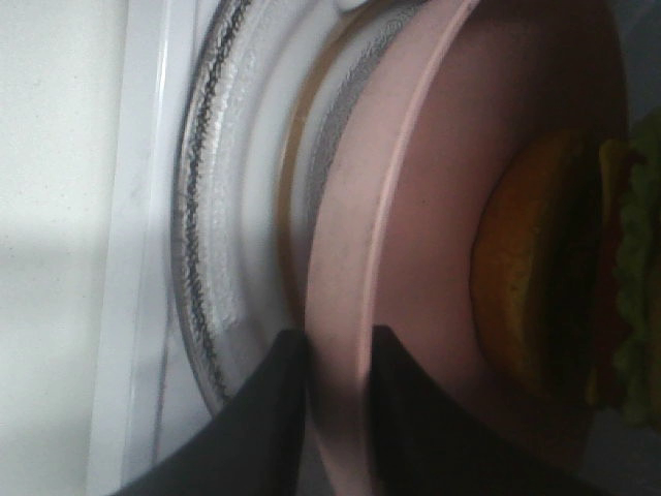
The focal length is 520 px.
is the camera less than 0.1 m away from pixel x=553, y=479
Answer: Yes
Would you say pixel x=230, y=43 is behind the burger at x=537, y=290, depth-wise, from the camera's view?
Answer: No
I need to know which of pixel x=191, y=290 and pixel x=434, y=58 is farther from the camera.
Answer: pixel x=191, y=290
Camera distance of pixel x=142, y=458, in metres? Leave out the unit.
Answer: 0.14
